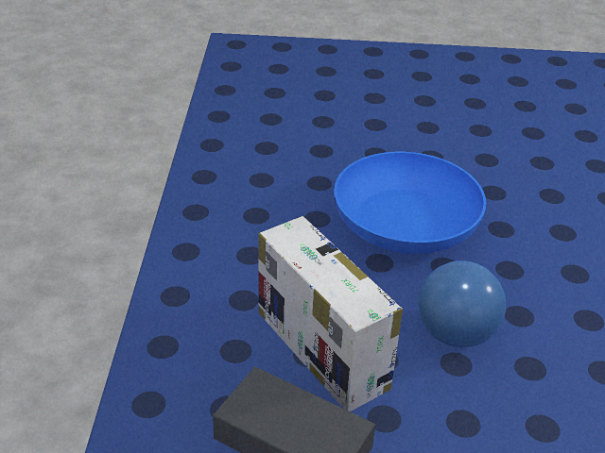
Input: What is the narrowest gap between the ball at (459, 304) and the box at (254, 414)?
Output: ~4 in.
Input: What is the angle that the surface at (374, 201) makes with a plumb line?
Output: ~90 deg.
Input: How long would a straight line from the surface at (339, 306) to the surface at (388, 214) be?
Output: ~9 in.
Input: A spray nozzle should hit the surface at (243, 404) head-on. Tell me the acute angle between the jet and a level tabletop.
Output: ~90 deg.
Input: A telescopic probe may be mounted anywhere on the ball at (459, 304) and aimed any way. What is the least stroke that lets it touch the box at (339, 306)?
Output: ~2 in.
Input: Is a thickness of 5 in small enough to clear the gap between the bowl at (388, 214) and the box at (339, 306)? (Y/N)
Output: N.
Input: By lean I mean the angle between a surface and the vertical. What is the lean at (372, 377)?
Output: ~0 deg.
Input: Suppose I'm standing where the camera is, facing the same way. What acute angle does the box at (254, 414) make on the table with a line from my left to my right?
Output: ~31 deg.
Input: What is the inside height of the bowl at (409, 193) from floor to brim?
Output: ~1 in.
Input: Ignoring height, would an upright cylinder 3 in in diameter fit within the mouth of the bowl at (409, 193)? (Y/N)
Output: Y.
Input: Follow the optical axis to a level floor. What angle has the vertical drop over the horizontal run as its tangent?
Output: ~39 deg.
